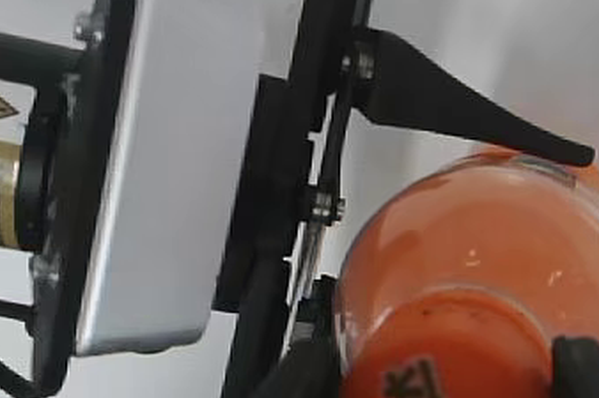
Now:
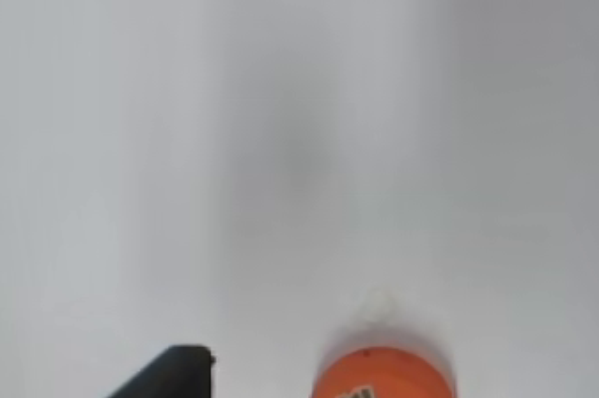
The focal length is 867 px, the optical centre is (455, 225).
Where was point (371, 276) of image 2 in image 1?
out of view
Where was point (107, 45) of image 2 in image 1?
out of view
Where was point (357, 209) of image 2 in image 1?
out of view
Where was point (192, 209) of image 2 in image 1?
out of view
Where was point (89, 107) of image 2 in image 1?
out of view
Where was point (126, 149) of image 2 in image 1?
out of view
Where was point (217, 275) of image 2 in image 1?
out of view
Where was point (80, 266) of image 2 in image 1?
out of view
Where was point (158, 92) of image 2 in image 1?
out of view
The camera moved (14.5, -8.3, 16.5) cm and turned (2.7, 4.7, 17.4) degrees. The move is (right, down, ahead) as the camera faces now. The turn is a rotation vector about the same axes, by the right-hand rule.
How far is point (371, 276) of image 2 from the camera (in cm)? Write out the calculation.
In image 1: out of view, so can't triangulate
Depth by eye ≈ 16.6 cm
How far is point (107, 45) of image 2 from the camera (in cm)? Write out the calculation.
In image 1: out of view, so can't triangulate
Depth by eye ≈ 16.1 cm
